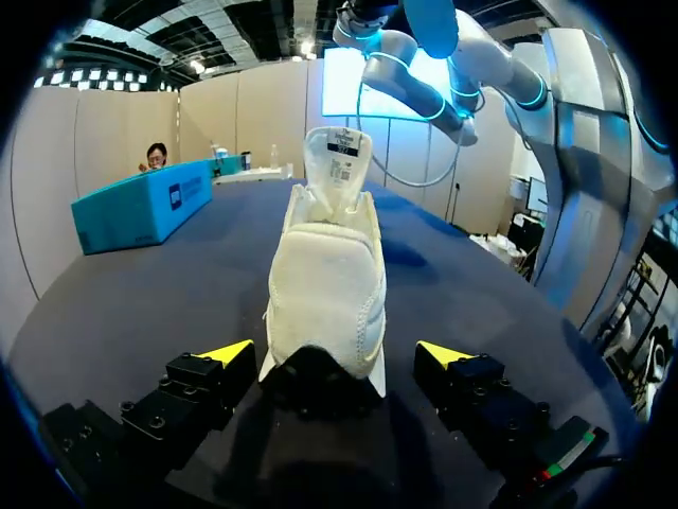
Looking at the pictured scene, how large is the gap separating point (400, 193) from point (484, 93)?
1652 millimetres

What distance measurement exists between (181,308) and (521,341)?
0.384 meters

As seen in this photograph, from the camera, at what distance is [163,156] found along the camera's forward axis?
4.463ft

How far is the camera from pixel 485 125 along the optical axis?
5.742 feet

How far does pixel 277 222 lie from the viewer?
45.0 cm

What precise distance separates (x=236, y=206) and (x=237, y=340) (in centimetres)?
47.5

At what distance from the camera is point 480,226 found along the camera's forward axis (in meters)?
2.340

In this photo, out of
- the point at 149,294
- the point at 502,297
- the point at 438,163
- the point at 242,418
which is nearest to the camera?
the point at 242,418

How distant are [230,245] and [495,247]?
2.393 m

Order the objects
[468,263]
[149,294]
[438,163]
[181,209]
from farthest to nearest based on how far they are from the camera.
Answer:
[438,163]
[181,209]
[468,263]
[149,294]

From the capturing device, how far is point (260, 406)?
0.128 metres

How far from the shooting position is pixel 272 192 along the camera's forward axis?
0.705 metres

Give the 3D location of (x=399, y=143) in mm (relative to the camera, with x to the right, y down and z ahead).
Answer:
(605, -1115, 1890)

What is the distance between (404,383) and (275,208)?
1.633ft

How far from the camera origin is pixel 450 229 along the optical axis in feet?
1.537

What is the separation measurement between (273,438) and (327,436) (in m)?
0.036

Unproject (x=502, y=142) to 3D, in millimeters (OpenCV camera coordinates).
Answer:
(1929, -1363, 1805)

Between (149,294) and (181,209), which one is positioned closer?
(149,294)

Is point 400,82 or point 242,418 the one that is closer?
point 242,418

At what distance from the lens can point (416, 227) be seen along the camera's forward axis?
0.459 metres

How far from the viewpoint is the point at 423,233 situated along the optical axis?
1.404ft

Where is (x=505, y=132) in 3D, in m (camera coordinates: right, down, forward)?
(1.971, -1.490, 1.730)

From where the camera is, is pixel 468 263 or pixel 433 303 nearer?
pixel 433 303
